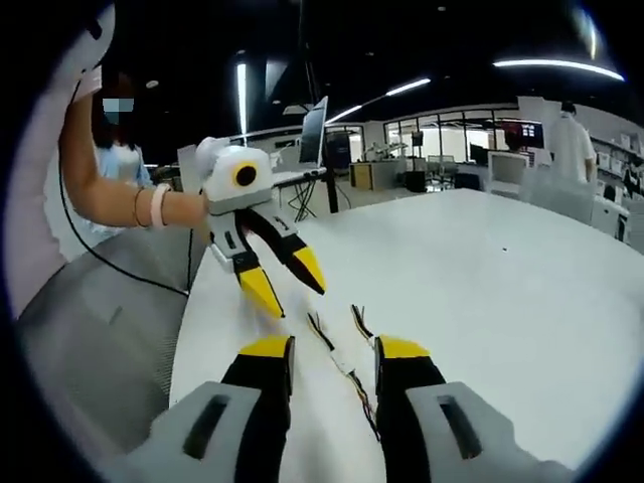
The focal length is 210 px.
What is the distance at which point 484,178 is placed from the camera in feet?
9.366

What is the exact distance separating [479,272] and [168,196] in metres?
0.483

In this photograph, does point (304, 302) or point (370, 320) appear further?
point (304, 302)

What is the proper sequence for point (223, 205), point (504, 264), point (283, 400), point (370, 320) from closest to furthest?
point (283, 400), point (223, 205), point (370, 320), point (504, 264)

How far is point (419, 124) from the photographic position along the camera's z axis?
515.8 cm

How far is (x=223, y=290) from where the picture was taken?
1.133 feet

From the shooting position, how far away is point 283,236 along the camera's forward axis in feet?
0.692

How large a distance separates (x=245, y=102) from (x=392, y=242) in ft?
15.515

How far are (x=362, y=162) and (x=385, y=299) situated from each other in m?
5.348

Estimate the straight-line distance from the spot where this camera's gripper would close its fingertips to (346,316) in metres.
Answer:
0.135

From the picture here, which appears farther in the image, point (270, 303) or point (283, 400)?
point (270, 303)

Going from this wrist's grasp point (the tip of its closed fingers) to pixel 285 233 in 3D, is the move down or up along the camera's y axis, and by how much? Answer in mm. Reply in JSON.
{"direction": "up", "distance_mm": 67}

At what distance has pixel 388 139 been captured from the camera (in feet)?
19.521

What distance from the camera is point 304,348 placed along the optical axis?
0.215 meters

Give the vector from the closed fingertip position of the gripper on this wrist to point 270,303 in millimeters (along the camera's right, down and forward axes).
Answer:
(-62, -5, 49)

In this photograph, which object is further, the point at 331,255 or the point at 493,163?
the point at 493,163

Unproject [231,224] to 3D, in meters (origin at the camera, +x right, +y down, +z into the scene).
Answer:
(-0.101, -0.022, 0.208)

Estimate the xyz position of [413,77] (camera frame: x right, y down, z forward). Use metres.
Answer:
(1.847, -3.647, 3.281)

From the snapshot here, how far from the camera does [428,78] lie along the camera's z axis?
9.586ft

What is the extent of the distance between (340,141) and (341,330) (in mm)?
6464

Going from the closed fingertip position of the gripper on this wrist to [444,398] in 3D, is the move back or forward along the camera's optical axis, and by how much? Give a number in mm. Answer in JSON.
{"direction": "back", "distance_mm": 76}

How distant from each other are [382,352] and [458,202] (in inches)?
31.06

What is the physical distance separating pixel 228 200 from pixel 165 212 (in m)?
0.115

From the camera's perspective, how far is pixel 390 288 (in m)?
0.297

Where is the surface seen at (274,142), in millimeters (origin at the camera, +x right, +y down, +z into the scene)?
(-1601, -3072, 5670)

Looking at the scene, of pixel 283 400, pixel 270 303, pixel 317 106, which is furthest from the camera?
pixel 317 106

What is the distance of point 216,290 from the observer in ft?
1.137
